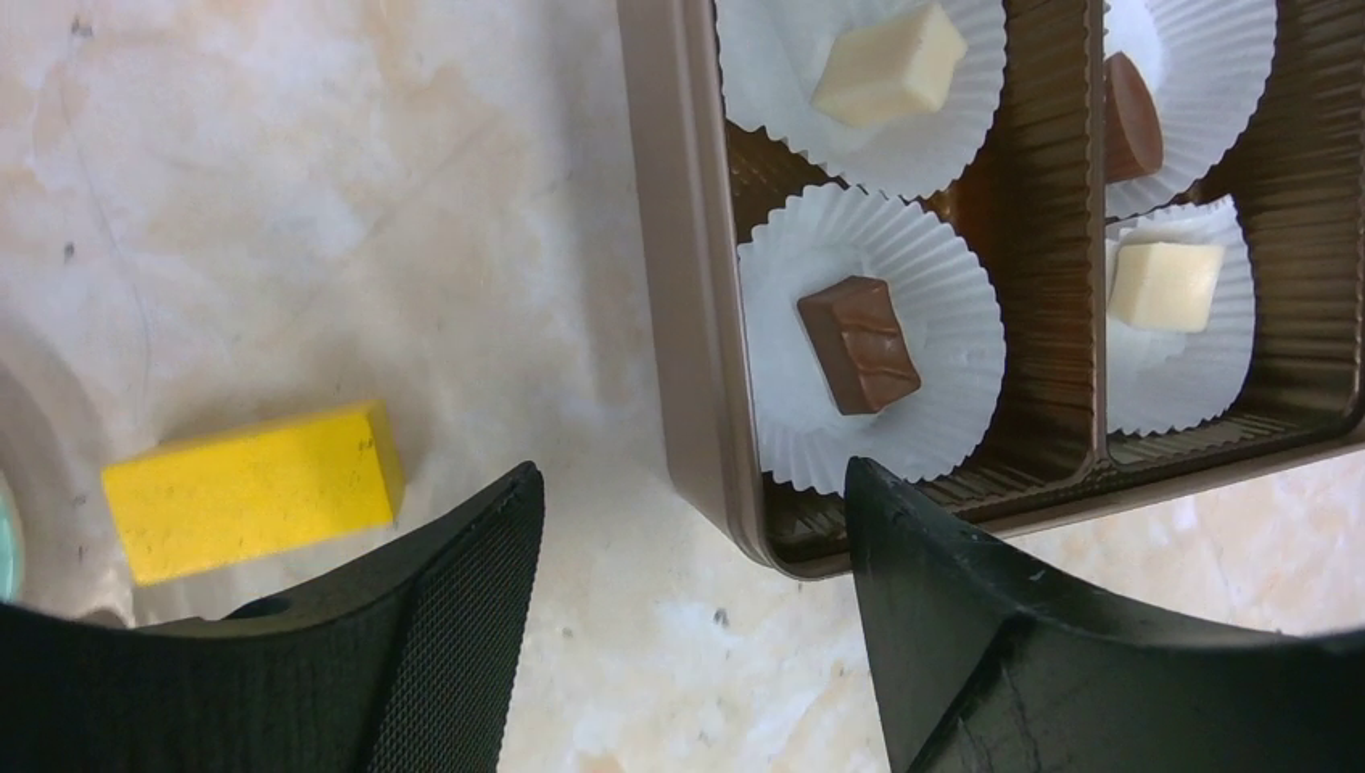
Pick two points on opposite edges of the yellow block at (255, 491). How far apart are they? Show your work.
Real span ≈ 2.6 cm
Edge pixels: (240, 429), (271, 552)
Span in the image = √((271 - 240)² + (552 - 429)²) = 127 px
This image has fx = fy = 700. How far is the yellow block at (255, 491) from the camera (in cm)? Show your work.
Distance from the camera = focal length × real span / span in the image = 700 × 2.6 / 127 = 14.3 cm
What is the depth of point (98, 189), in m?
0.15
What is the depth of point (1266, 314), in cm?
21.6
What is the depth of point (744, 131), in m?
0.18
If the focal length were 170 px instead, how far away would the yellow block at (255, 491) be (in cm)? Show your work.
Distance from the camera = focal length × real span / span in the image = 170 × 2.6 / 127 = 3.5 cm
